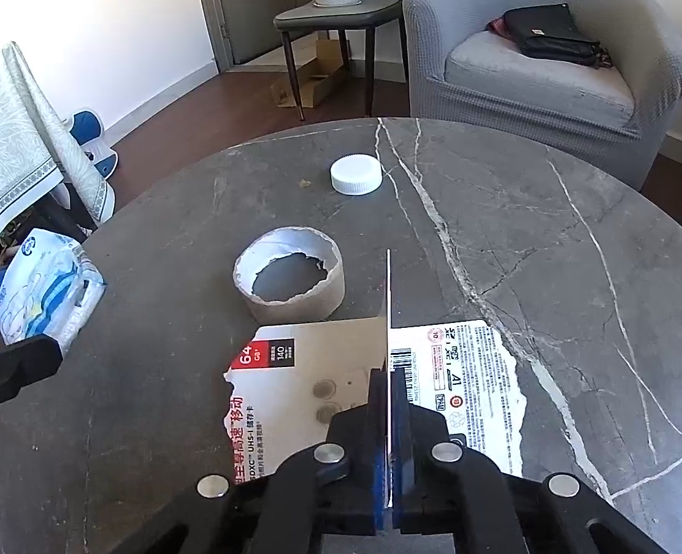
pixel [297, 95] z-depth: 131.5 centimeters
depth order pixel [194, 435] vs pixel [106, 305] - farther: Pixel [106, 305]
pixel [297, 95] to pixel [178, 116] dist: 77.7 centimeters
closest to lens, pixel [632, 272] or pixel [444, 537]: Pixel [444, 537]
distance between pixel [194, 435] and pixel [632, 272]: 22.7 centimeters
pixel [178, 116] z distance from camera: 168.3 centimeters
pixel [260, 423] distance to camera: 13.0 centimeters
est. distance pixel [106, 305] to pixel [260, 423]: 13.3 centimeters
